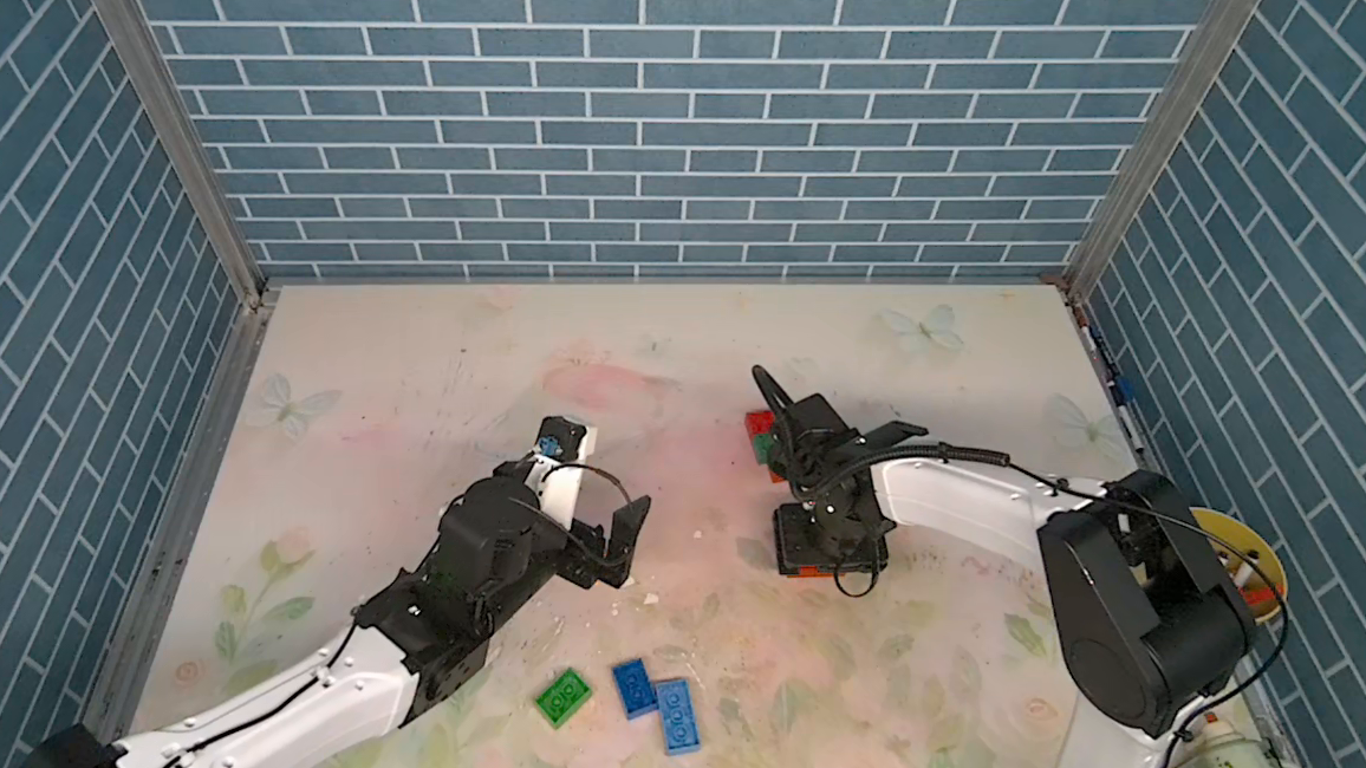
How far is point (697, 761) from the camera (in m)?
0.83
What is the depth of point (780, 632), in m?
0.91
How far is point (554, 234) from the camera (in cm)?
121.1
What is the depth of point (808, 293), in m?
1.24
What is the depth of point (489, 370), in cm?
114.2
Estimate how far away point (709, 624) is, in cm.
91.9
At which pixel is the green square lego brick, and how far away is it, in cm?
(560, 701), 85.2 cm
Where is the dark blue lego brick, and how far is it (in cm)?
(632, 679), 86.8 cm
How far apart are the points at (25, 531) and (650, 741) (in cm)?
61.6
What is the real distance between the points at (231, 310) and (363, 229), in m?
0.23
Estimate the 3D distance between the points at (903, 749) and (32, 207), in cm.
97.7
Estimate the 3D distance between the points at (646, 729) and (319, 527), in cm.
42.8
